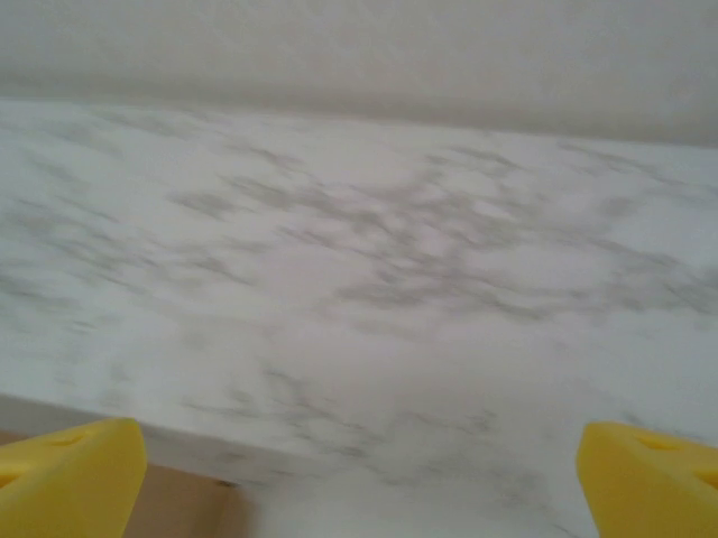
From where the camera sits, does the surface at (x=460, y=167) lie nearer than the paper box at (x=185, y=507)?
no
